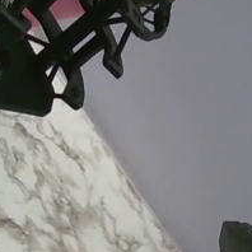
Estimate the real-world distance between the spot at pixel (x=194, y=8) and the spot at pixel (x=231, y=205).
406 mm
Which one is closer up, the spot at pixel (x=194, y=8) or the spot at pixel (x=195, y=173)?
the spot at pixel (x=194, y=8)
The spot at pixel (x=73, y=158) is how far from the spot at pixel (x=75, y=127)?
49 mm
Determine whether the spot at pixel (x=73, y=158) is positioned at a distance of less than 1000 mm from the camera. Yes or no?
yes
